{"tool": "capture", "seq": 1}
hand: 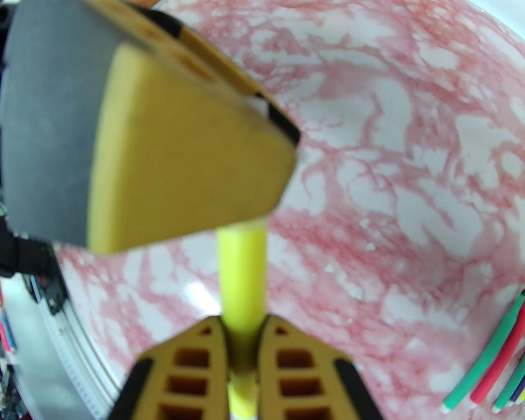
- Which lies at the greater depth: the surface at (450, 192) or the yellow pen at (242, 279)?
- The surface at (450, 192)
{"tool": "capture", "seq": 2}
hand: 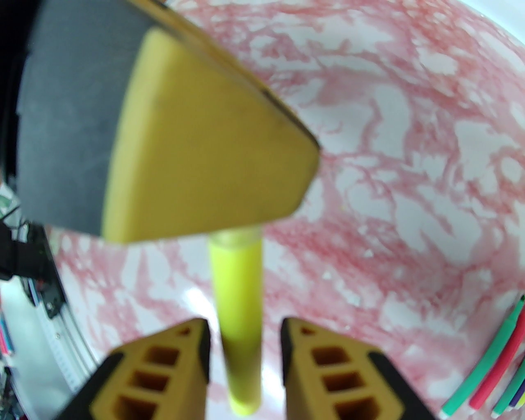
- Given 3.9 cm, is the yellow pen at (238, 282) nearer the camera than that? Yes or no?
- No
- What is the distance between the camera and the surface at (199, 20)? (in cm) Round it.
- 37 cm
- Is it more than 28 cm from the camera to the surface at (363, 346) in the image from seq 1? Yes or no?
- No
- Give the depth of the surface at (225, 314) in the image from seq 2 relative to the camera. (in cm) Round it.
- 8 cm
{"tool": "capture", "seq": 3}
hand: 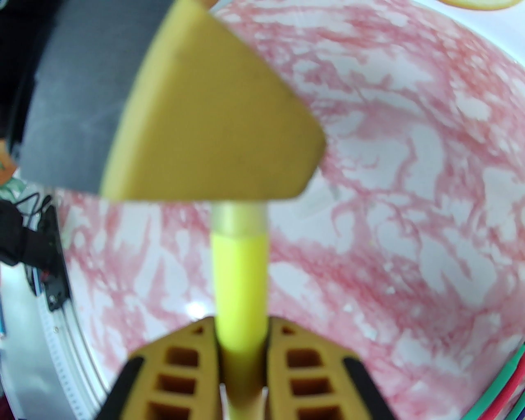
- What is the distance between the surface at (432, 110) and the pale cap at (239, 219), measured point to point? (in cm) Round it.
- 26 cm
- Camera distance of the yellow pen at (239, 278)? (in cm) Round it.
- 7 cm
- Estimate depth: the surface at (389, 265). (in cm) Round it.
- 19 cm
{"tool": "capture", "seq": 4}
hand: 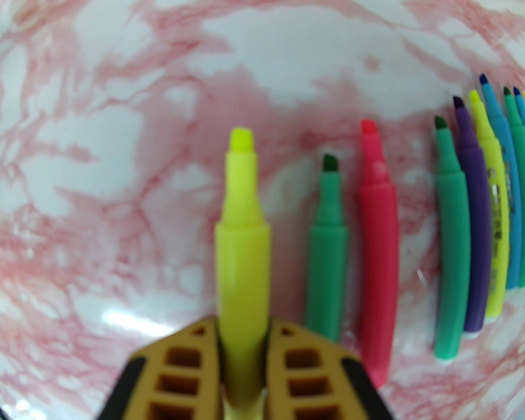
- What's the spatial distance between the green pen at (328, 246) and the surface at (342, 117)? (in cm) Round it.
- 5 cm
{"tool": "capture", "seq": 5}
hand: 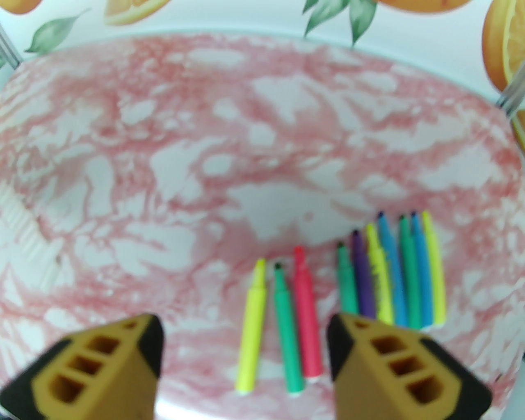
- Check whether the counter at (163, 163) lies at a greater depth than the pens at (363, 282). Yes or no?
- Yes
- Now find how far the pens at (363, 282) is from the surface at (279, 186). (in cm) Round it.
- 12 cm
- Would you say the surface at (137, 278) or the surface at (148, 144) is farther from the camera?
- The surface at (148, 144)
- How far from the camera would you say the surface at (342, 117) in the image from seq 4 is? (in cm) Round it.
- 10 cm
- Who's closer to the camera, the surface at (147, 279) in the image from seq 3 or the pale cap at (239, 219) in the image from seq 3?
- The pale cap at (239, 219) in the image from seq 3
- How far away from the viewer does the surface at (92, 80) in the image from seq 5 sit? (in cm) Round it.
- 35 cm
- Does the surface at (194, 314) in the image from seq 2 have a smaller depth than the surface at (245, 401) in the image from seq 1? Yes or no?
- No
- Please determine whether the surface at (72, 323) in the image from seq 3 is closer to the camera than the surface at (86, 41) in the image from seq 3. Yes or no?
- No
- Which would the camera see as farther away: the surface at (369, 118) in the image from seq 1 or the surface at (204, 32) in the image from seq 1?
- The surface at (204, 32) in the image from seq 1
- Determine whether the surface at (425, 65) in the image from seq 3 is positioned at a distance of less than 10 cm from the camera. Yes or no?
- No
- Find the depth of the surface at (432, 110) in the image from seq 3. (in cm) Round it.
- 22 cm
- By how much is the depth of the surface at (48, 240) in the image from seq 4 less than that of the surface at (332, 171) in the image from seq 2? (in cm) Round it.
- 11 cm
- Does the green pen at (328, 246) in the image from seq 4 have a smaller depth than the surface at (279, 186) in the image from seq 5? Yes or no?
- Yes
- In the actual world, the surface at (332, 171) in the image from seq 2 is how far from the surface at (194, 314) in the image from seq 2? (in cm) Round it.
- 18 cm
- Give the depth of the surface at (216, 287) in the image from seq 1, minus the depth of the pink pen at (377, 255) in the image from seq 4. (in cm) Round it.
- 14 cm
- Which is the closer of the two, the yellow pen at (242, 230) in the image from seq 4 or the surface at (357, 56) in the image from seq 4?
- The yellow pen at (242, 230) in the image from seq 4
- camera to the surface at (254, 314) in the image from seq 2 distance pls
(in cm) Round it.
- 8 cm
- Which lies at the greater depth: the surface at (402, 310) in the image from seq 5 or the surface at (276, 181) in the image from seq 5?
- The surface at (276, 181) in the image from seq 5
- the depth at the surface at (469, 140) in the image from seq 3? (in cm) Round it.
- 19 cm
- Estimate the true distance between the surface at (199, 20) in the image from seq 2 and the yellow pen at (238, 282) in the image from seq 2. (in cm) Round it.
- 43 cm
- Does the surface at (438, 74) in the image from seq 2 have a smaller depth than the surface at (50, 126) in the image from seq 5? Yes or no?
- Yes
